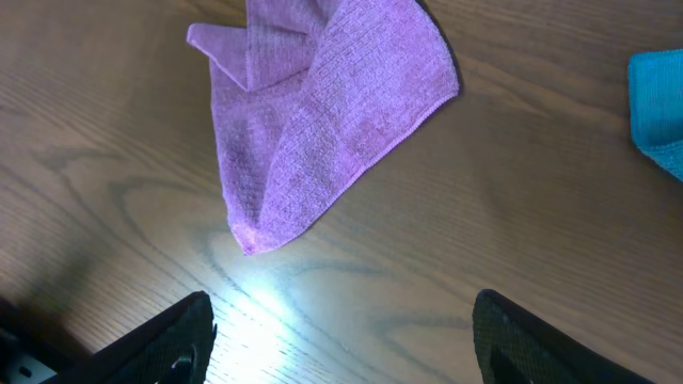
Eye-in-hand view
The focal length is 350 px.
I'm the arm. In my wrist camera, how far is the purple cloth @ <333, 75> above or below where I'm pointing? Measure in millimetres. 35 mm up
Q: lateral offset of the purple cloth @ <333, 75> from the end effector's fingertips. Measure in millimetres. 6 mm to the left
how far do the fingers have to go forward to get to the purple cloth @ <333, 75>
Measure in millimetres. around 269 mm
